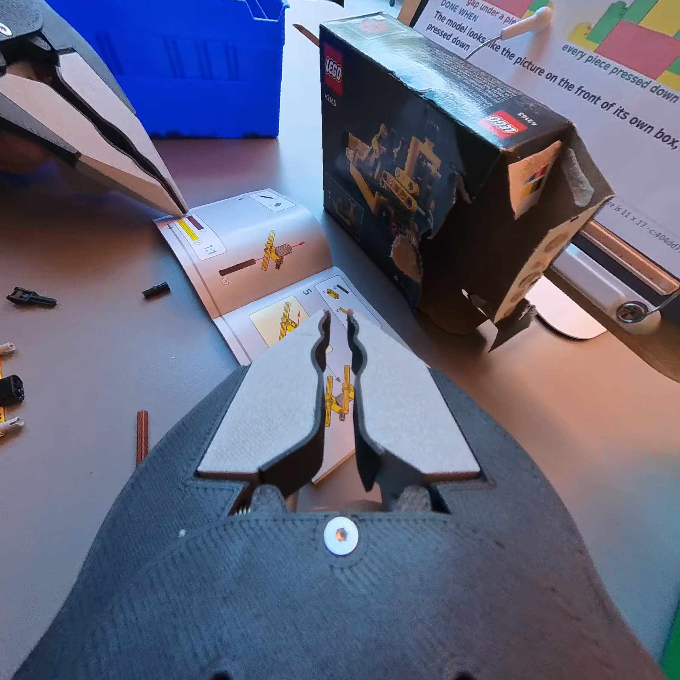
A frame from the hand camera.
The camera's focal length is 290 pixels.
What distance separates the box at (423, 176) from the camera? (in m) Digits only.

0.152

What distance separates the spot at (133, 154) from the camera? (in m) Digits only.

0.199

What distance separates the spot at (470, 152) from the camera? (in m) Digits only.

0.121

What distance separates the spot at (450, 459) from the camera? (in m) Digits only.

0.067

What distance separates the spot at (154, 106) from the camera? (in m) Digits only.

0.262

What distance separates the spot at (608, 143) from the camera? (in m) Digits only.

0.157

